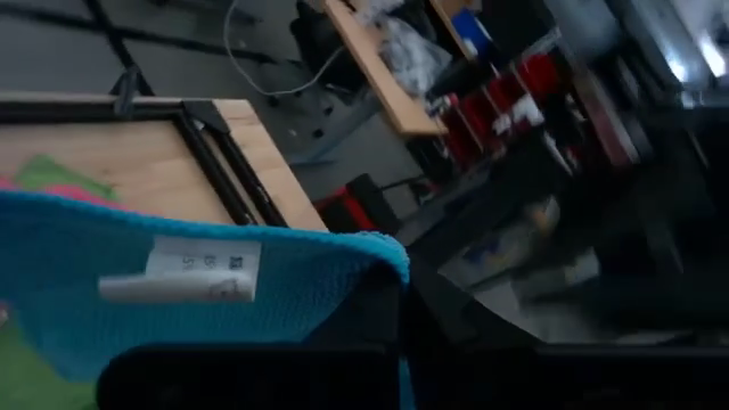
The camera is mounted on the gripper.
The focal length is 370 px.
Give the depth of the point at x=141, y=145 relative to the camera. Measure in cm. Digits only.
48.3
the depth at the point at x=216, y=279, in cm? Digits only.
10.1
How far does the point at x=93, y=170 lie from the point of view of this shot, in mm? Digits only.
416
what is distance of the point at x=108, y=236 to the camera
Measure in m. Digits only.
0.105
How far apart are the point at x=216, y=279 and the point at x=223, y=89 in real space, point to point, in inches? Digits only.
87.6
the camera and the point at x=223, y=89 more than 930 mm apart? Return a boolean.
true
